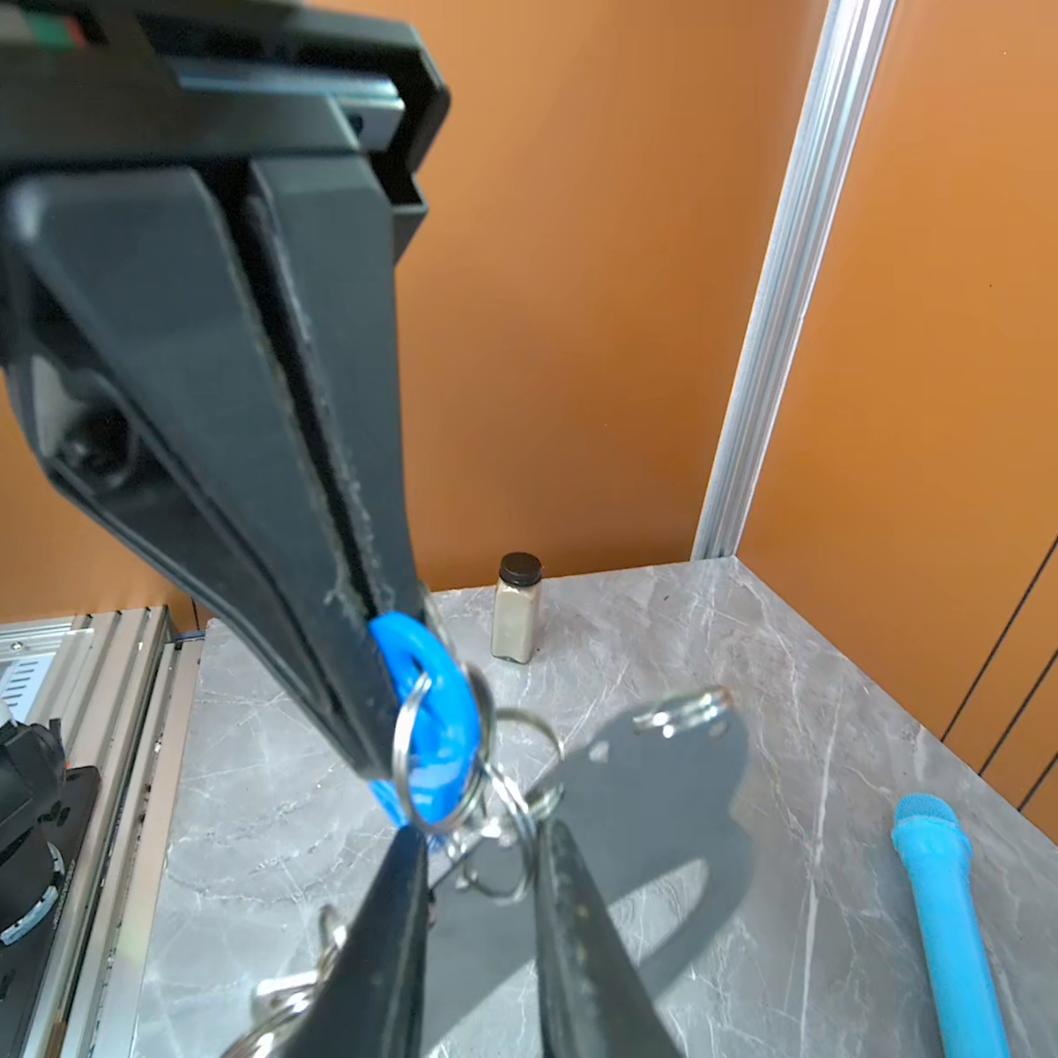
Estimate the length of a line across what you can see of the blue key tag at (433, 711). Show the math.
Real size ≈ 3.0 cm
Edges: (411, 618), (457, 806)
Size in the image = √((457 - 411)² + (806 - 618)²) = 194 px
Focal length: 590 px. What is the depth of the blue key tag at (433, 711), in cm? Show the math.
Depth = focal length × real size / size in the image = 590 × 3.0 / 194 = 9.1 cm
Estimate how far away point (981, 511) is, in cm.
53.3
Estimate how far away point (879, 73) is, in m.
0.60
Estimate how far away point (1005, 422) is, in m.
0.51
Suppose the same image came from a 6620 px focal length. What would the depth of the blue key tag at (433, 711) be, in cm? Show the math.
Depth = focal length × real size / size in the image = 6620 × 3.0 / 194 = 102.4 cm
